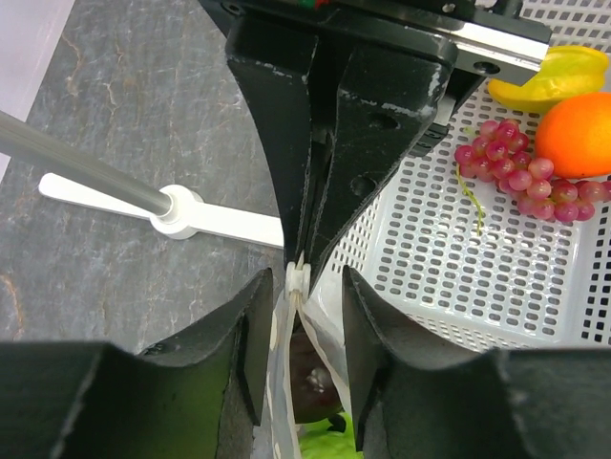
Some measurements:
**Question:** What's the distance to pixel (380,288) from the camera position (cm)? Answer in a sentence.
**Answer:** Relative to the camera, pixel (380,288) sits at a depth of 38.0 cm.

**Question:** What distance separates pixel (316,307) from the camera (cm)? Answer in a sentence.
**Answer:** The image puts pixel (316,307) at a depth of 28.5 cm.

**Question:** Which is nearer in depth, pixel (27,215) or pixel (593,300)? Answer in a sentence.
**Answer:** Measured from the camera, the closer of pixel (27,215) and pixel (593,300) is pixel (593,300).

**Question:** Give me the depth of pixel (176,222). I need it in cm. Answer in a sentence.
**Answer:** The image puts pixel (176,222) at a depth of 40.9 cm.

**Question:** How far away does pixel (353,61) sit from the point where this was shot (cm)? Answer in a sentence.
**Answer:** The image puts pixel (353,61) at a depth of 8.1 cm.

